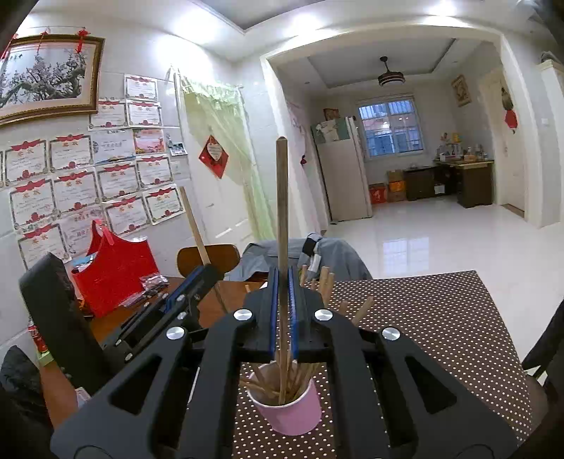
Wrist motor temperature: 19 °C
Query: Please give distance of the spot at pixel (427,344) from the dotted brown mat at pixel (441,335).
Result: 0.03 m
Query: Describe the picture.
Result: A black gripper holds a thin wooden stick upright above a pink and white cup of sticks on a dotted cloth, in a bright white home with certificates on the wall.
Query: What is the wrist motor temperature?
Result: It is 19 °C.
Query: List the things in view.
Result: A black gripper, wooden sticks, a pink and white cup, a dotted cloth, chairs, wall certificates, a framed picture, a curtain, a fridge, a window and a ceiling lamp.
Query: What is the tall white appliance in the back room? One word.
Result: Refrigerator
